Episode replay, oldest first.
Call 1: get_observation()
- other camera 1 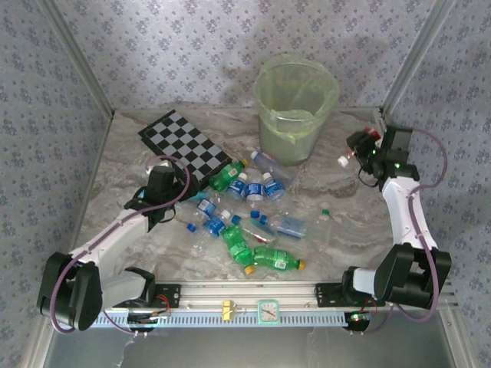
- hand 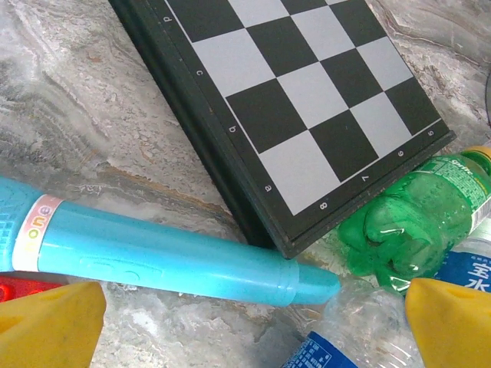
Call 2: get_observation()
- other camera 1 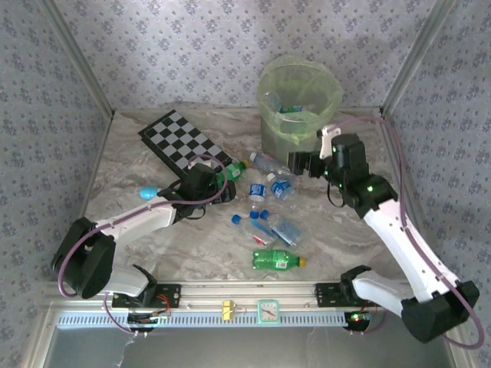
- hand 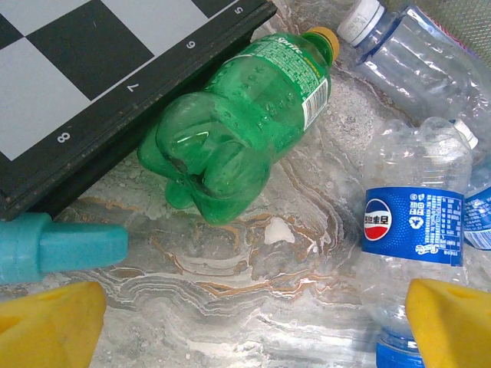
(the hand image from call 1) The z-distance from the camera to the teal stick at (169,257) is 151mm.
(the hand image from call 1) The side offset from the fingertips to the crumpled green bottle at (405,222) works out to 88mm right.
